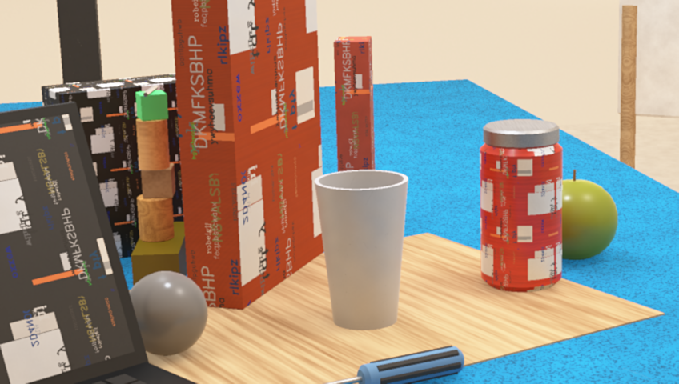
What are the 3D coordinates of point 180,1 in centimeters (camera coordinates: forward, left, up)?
(103.8, 12.6, 15.1)

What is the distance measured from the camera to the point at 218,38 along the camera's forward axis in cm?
103.4

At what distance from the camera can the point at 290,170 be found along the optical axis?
115.9 cm

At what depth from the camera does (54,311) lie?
2.939 feet

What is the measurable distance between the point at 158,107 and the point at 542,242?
1.153 feet

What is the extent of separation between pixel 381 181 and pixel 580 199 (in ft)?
0.710

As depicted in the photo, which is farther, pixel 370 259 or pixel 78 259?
pixel 370 259

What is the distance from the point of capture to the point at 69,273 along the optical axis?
90.9cm

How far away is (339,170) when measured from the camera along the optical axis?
4.415 ft

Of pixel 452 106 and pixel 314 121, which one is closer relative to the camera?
pixel 314 121

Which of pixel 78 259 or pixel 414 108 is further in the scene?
pixel 414 108

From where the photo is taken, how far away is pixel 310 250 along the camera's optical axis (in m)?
1.214

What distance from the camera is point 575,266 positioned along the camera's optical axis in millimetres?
1179

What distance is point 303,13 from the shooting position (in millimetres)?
1169

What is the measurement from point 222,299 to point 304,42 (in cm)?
25.0

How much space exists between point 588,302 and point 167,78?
467 mm

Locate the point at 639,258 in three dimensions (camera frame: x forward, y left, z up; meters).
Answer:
(1.200, -0.275, -0.061)
